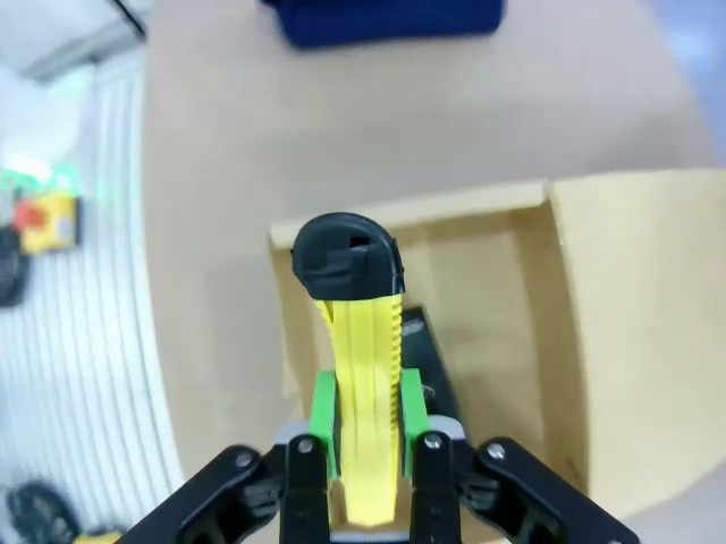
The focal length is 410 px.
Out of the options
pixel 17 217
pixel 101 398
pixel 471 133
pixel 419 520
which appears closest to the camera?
pixel 419 520

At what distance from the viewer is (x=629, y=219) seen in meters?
0.233

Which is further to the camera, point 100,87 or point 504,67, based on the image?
point 100,87

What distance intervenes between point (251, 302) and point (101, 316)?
0.997 feet

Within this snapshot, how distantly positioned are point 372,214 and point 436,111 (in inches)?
6.12

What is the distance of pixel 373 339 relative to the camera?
12.7 centimetres

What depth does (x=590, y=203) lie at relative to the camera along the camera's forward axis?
0.770 feet

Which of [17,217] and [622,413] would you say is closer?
[622,413]

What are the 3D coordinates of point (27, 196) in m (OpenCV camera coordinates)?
(-0.459, -0.114, 0.419)

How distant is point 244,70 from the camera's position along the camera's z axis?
0.351 meters

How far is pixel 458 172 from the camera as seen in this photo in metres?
0.331

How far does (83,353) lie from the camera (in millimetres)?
477

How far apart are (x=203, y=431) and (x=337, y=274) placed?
0.276m

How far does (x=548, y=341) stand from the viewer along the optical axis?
0.932ft

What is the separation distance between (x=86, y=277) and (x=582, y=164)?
0.613 meters

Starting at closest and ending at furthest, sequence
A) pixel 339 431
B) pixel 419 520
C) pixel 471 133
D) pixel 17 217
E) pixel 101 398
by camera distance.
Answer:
pixel 419 520, pixel 339 431, pixel 471 133, pixel 17 217, pixel 101 398

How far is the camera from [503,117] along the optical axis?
333mm

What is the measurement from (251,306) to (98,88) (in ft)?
1.613

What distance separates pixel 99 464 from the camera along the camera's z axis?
1.519 feet

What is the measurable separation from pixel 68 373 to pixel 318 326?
432 mm

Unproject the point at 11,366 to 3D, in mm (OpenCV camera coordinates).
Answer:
(-576, 142, 484)

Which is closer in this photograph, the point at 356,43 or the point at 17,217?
the point at 356,43

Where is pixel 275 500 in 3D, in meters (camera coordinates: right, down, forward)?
(-0.024, 0.059, 0.098)
